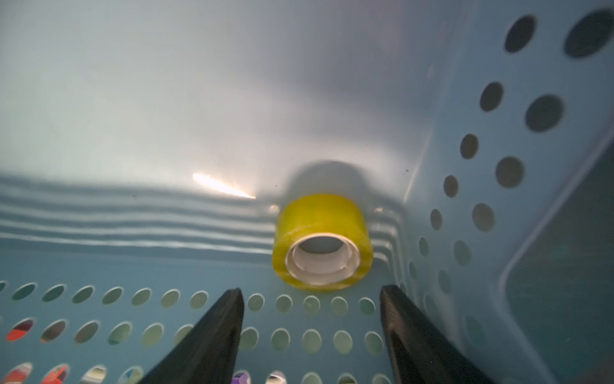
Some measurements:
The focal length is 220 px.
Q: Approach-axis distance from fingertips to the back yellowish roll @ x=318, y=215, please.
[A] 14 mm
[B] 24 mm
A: A
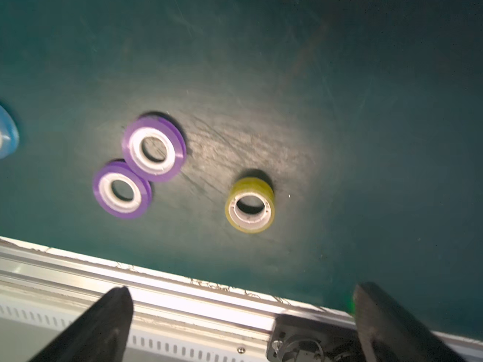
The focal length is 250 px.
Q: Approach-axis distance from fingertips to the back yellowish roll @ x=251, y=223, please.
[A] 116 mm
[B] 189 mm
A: A
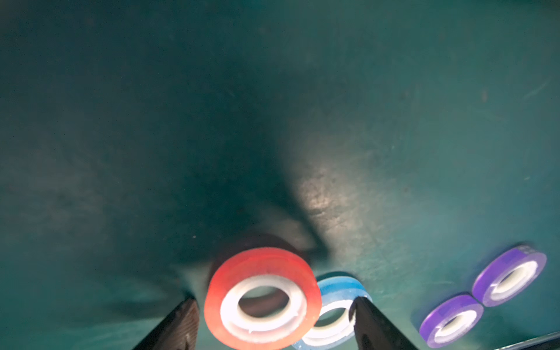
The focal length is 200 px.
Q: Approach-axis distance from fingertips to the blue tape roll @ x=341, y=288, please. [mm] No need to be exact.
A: 10 mm
